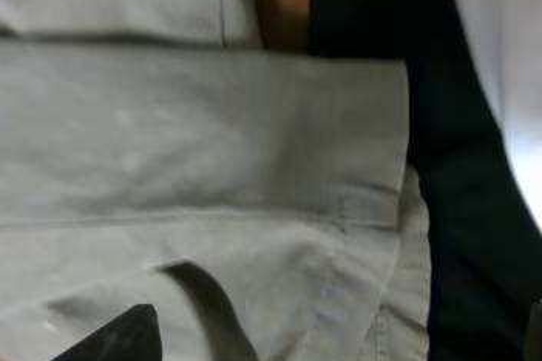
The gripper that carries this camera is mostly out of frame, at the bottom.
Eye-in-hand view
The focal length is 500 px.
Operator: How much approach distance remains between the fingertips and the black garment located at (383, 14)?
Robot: 4in
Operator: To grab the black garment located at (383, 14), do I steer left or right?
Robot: right
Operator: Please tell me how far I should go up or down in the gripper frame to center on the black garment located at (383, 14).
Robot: up 2in
